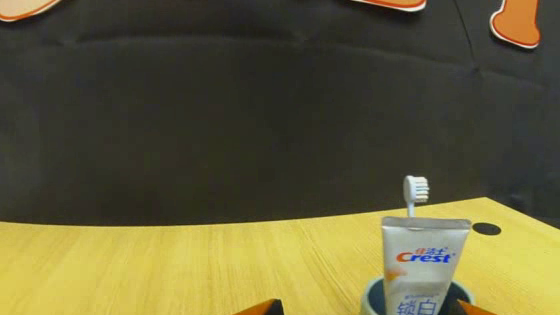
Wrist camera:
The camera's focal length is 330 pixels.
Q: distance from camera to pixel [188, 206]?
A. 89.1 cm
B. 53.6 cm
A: B.
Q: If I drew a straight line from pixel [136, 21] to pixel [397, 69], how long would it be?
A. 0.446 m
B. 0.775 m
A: A.
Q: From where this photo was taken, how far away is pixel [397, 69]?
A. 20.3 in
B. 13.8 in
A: A.
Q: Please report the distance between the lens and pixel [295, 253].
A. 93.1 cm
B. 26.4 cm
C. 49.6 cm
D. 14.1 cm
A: C.
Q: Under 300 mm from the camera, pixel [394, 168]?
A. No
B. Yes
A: A.
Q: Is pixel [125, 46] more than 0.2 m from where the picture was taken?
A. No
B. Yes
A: B.
